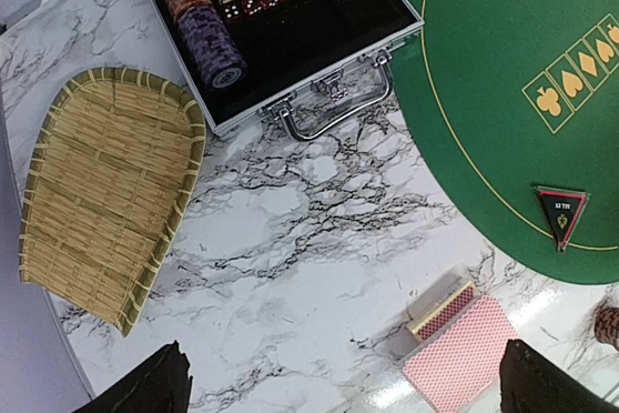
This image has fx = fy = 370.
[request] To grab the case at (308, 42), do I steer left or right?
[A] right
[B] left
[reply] B
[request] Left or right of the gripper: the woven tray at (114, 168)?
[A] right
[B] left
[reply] B
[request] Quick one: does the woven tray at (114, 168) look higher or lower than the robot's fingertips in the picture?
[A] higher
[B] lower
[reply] A
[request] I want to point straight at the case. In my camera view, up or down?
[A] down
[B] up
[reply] B
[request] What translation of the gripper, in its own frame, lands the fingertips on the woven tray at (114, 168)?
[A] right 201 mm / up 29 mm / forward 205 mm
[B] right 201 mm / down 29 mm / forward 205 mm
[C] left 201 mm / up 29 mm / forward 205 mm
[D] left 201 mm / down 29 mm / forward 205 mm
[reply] D
